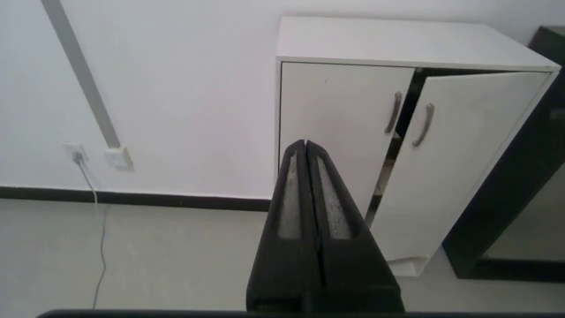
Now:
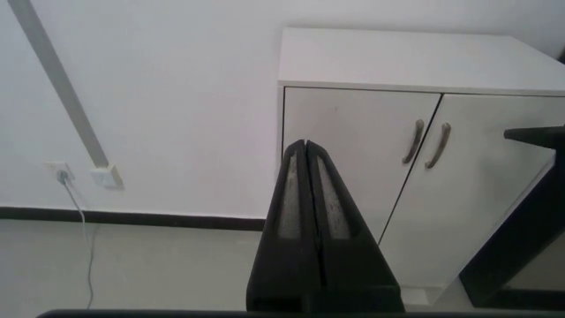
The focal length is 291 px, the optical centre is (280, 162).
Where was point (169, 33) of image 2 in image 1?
[179, 21]
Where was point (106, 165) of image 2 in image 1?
[118, 146]
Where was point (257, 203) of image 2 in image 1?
[257, 184]
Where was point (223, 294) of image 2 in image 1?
[226, 266]
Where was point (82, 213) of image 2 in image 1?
[95, 193]
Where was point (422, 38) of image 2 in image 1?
[405, 26]
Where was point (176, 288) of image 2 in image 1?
[182, 261]
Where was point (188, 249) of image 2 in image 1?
[193, 227]
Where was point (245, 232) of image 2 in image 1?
[247, 212]
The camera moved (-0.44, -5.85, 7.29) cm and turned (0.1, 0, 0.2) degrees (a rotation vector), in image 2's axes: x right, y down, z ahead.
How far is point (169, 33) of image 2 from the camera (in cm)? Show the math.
In image 1: (179, 21)
Lens distortion: small
Corrected for the turn = (179, 21) rotated by (-0.1, 0, -0.2) degrees = (179, 22)
Shift in y = 22 - 33 = -11 px
Pixels from centre = 22 - 162 = -140 px
Depth = (focal length * move down - pixels from centre * move ahead) / shift = (291 * (-5.85) - (-140) * 7.29) / (-11) = (-1702.35 - (-1020.6)) / (-11) = -681.75 / (-11) = 62.0 cm
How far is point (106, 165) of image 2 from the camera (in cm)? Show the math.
In image 1: (118, 146)
Lens distortion: small
Corrected for the turn = (118, 146) rotated by (-0.1, 0, -0.2) degrees = (118, 147)
Shift in y = 147 - 165 = -18 px
Pixels from centre = 147 - 162 = -15 px
Depth = (focal length * move down - pixels from centre * move ahead) / shift = (291 * (-5.85) - (-15) * 7.29) / (-18) = (-1702.35 - (-109.35)) / (-18) = -1593 / (-18) = 88.5 cm
